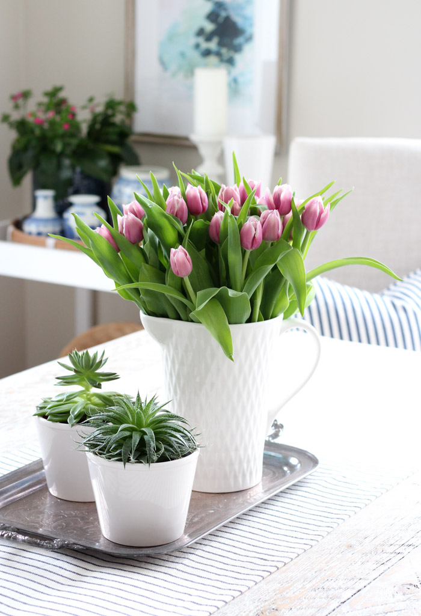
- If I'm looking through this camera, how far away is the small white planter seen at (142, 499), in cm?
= 122.4
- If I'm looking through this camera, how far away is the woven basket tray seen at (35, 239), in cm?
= 294.0
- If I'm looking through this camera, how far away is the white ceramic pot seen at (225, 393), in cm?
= 130.7
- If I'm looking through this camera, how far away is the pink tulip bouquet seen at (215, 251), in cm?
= 129.5
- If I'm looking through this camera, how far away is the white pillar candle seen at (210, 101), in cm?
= 291.6
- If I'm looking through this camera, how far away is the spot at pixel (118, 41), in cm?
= 337.5
